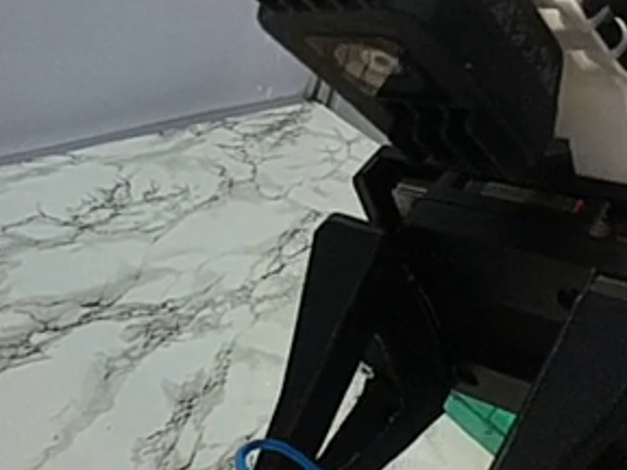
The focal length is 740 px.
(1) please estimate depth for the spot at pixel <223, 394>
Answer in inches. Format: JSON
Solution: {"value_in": 18.9}
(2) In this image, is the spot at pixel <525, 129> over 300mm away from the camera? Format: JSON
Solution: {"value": false}
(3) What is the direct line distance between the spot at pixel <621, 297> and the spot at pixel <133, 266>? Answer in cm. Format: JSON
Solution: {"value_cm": 47.5}
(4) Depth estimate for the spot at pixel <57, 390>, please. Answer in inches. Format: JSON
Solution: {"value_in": 17.4}
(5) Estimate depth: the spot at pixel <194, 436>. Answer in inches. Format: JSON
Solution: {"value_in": 17.5}
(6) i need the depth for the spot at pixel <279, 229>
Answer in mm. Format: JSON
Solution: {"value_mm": 654}
